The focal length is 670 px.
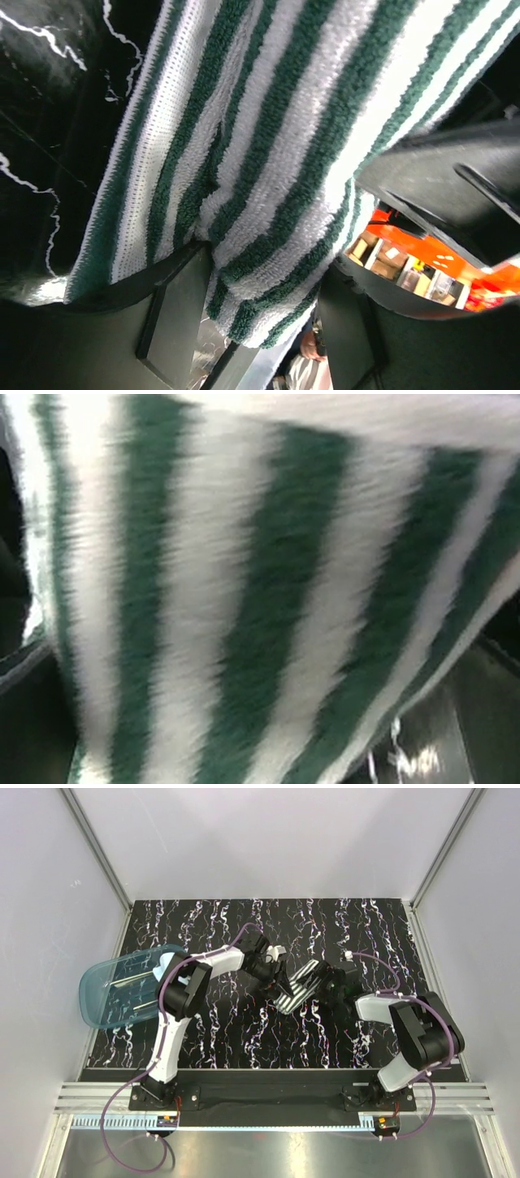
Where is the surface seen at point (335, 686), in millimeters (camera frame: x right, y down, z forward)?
(12, 15, 107)

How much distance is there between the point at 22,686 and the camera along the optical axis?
0.113m

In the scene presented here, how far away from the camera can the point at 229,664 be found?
0.103 meters

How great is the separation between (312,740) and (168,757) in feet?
0.088

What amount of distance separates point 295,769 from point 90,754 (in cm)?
4.1

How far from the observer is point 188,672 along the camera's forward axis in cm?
10.6

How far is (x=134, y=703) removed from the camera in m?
0.114

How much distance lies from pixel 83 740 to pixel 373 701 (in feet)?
0.190

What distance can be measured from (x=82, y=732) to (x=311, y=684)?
5.1 centimetres

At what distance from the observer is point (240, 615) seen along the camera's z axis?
0.096 m

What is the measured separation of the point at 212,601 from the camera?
95 millimetres

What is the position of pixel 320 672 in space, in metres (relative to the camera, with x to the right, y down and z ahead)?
(0.010, 0.013, 0.104)

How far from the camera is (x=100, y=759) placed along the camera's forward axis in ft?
0.430

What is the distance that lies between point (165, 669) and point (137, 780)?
35 millimetres

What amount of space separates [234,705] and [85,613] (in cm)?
2.8

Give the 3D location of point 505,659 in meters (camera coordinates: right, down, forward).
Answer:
(0.044, 0.013, 0.119)

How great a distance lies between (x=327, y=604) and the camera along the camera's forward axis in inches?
3.69

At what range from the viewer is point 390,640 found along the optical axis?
0.100 metres
